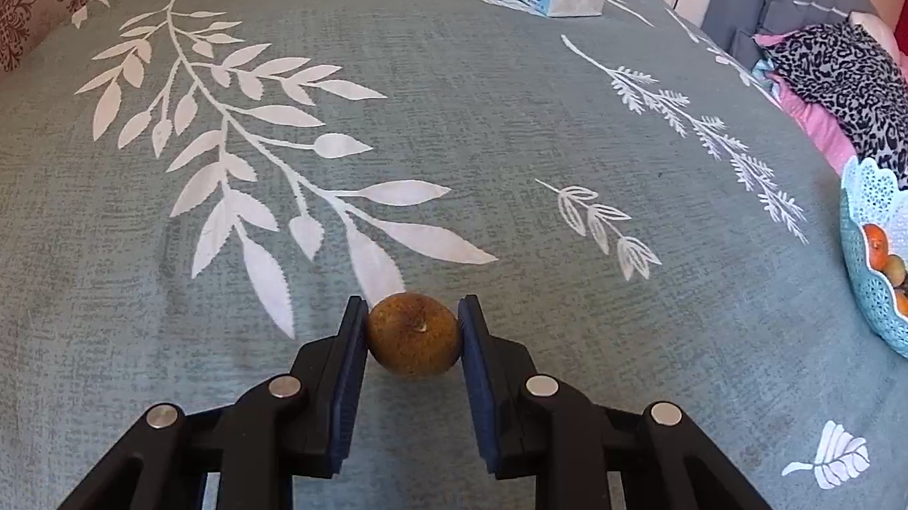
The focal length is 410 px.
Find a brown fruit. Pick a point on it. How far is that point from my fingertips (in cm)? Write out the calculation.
Where the fingertips would meet: pixel (411, 310), depth ≈ 13.1 cm
Brown fruit: pixel (415, 339), depth ≈ 10.4 cm
Forward = object depth − fingertip depth = 10.4 − 13.1 = -2.7 cm
Right of the fingertips ≈ 0.1 cm
Down from the fingertips ≈ 0.1 cm
Total distance = √(forward² + right² + down²) = √((-2.7)² + 0.1² + 0.1²) = 2.7 cm
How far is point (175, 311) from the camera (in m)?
0.136
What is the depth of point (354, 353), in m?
0.094
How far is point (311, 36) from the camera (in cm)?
27.9
